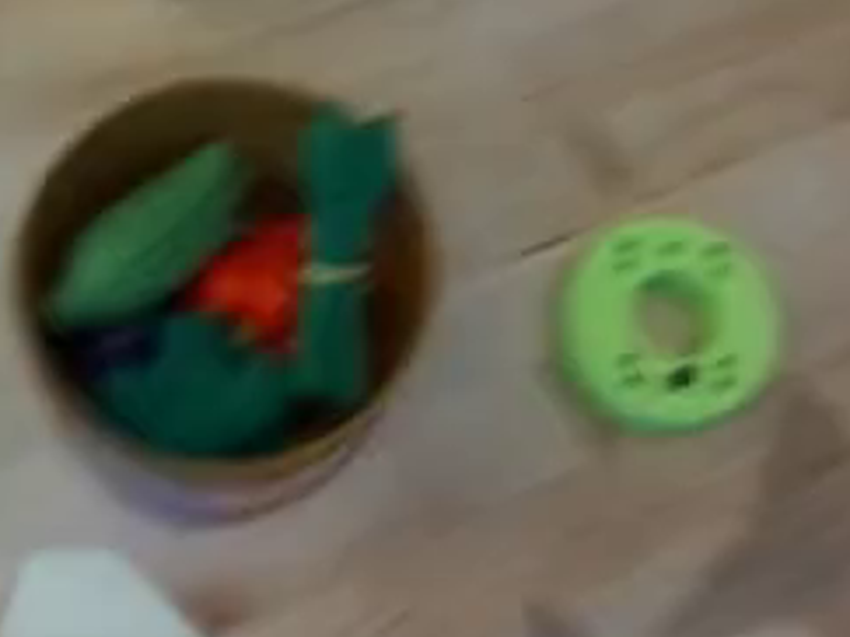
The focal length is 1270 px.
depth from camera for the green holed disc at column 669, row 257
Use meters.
Close to 0.521 m.
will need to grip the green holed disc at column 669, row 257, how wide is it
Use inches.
3.5 in wide.
